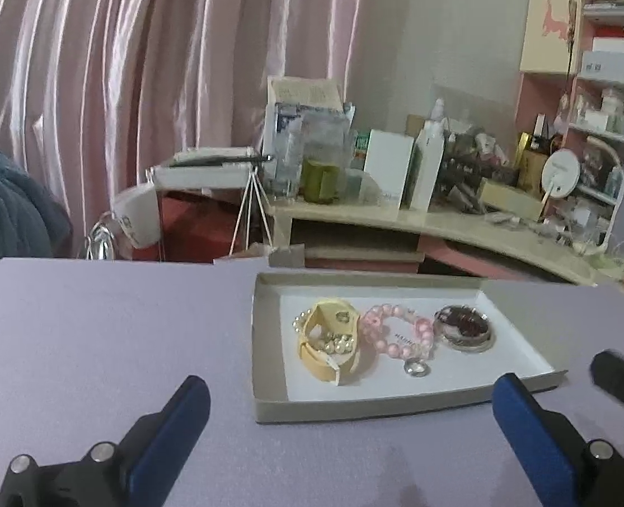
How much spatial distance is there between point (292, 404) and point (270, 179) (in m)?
0.65

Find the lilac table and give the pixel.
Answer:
(75, 345)

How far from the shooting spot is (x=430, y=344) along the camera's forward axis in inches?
12.52

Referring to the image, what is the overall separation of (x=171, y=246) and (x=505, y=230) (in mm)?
849

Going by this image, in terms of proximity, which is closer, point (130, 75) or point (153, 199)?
point (153, 199)

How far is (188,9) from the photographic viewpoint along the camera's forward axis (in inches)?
32.32

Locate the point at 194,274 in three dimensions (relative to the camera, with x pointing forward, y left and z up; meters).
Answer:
(0.425, 0.152, -0.025)

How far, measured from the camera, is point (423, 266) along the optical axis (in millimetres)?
874

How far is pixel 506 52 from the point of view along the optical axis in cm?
101.8

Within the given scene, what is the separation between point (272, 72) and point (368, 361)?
0.96 metres

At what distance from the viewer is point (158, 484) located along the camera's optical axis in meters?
0.07

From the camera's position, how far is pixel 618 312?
439 mm

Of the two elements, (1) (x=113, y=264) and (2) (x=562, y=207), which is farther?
(2) (x=562, y=207)

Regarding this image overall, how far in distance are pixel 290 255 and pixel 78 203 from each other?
782 mm

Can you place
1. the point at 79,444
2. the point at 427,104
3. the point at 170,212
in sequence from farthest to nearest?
the point at 427,104 > the point at 170,212 > the point at 79,444

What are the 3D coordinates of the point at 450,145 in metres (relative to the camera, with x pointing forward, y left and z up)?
(1.004, -0.433, 0.355)

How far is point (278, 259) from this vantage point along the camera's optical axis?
0.71 meters

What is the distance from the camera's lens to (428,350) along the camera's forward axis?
318mm
